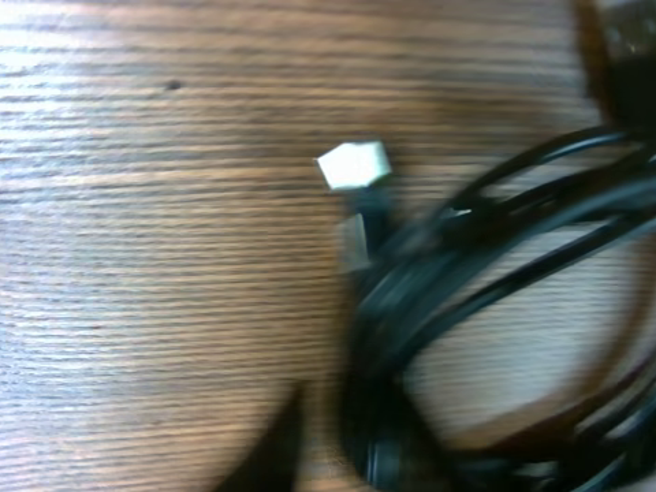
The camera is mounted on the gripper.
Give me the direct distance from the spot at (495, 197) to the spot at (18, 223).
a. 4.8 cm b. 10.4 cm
b

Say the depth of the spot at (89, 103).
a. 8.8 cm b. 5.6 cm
a

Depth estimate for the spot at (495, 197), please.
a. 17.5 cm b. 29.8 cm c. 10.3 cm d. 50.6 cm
c

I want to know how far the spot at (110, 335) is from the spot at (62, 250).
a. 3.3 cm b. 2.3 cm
b

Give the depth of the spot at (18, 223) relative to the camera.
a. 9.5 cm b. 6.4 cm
a

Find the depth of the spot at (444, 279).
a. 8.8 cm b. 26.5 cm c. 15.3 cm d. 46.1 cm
a

